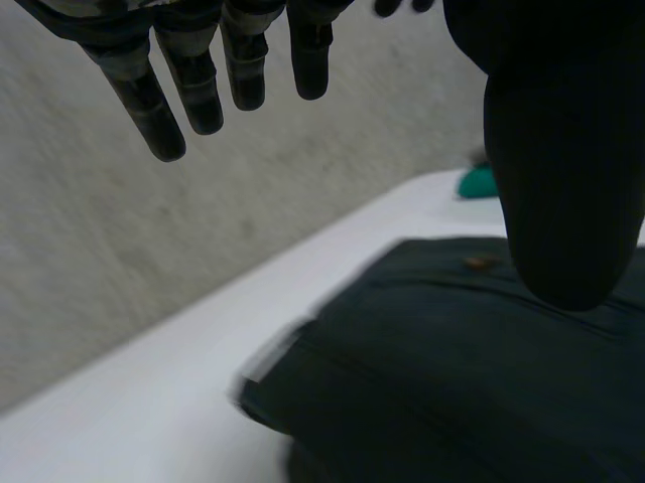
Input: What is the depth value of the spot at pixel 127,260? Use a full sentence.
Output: Measured from the camera, the spot at pixel 127,260 is 564 mm away.
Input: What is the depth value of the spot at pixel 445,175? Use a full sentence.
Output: Measured from the camera, the spot at pixel 445,175 is 807 mm away.
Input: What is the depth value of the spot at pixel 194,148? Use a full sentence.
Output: Measured from the camera, the spot at pixel 194,148 is 617 mm away.
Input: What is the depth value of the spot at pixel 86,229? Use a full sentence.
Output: Measured from the camera, the spot at pixel 86,229 is 533 mm away.
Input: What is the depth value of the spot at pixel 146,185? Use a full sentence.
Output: Measured from the camera, the spot at pixel 146,185 is 577 mm away.
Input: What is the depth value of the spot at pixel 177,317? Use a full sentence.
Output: Measured from the camera, the spot at pixel 177,317 is 593 mm away.
